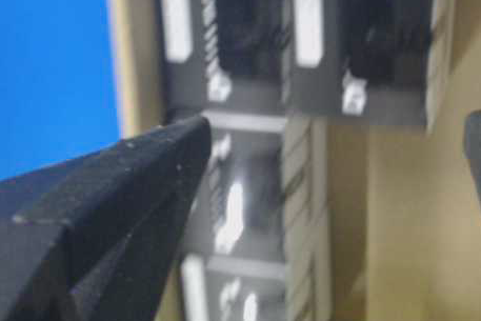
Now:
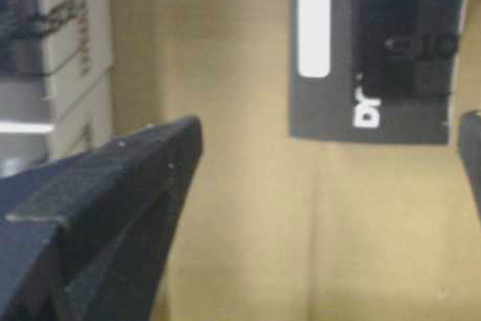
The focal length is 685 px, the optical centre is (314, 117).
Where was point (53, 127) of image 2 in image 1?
[284, 128]
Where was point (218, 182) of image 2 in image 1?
[419, 188]
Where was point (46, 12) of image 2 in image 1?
[285, 26]
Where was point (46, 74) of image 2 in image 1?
[282, 81]
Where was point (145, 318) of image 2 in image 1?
on the gripper
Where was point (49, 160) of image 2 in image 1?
[280, 154]
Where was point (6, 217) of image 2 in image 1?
on the gripper
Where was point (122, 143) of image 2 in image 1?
on the gripper
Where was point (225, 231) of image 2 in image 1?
[424, 235]
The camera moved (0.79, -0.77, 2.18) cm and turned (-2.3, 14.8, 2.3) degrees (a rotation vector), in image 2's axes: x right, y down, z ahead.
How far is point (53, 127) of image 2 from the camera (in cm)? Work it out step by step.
In image 1: (284, 128)
Lens distortion: small
With the camera's turn undone = (284, 128) rotated by (2.3, -14.8, -2.3) degrees = (100, 105)
Parallax in x = 100 - 53 = 47 px
Pixels from centre = 100 - 314 = -214 px
Depth = (focal length × move right - pixels from centre × move ahead) / parallax = (685 × 0.79 - (-214) × 2.18) / 47 = (541.15 - (-466.52)) / 47 = 1007.67 / 47 = 21.4 cm
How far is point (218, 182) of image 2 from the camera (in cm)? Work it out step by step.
In image 1: (419, 188)
Lens distortion: small
With the camera's turn undone = (419, 188) rotated by (2.3, -14.8, -2.3) degrees = (243, 159)
Parallax in x = 243 - 218 = 25 px
Pixels from centre = 243 - 314 = -71 px
Depth = (focal length × move right - pixels from centre × move ahead) / parallax = (685 × 0.79 - (-71) × 2.18) / 25 = (541.15 - (-154.78)) / 25 = 695.93 / 25 = 27.8 cm
